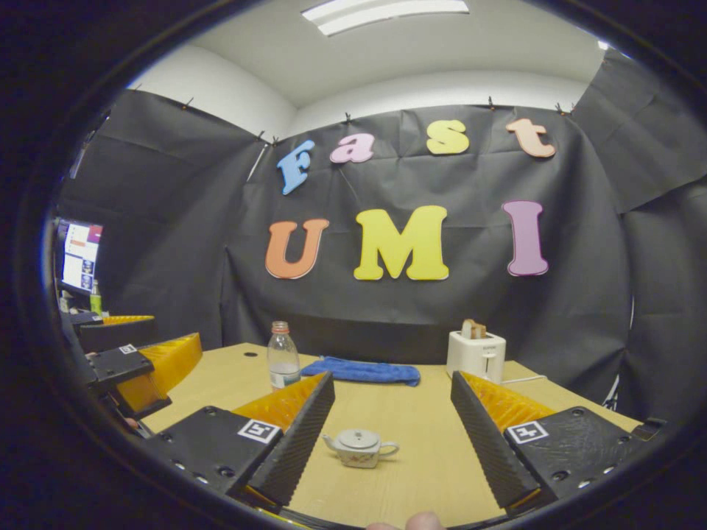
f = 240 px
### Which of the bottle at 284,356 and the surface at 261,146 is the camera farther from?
the surface at 261,146

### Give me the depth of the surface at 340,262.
950 mm

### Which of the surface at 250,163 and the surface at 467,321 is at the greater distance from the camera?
the surface at 250,163

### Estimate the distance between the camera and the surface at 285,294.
1014 mm

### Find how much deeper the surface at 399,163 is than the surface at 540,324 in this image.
383 mm

